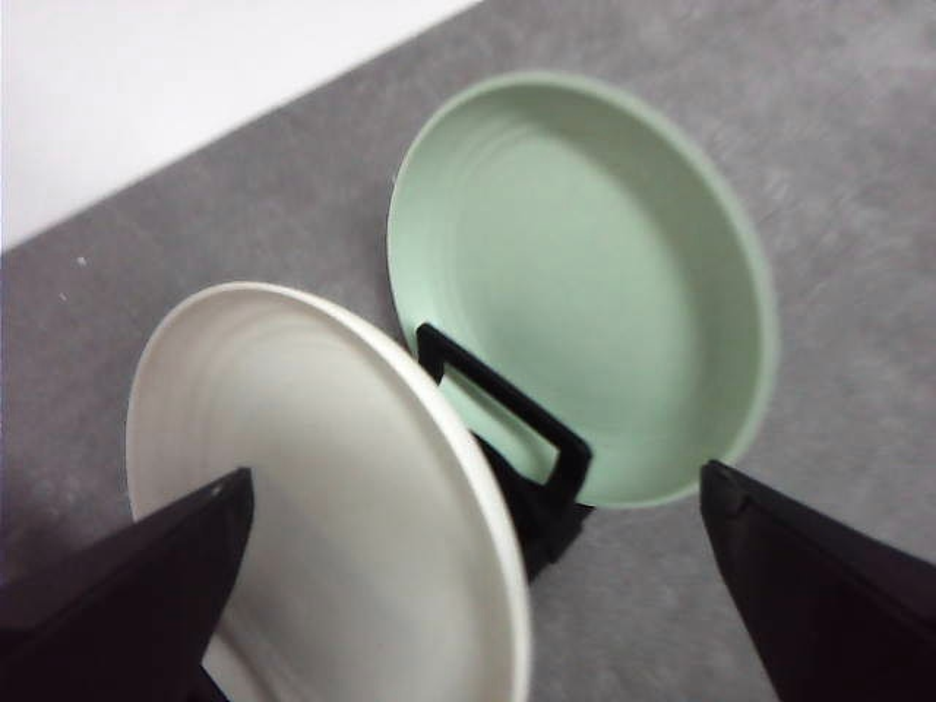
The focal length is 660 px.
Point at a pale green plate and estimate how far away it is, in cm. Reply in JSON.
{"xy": [571, 240], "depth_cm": 31.5}
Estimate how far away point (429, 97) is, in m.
0.576
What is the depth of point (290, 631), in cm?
27.8
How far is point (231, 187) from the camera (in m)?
0.513
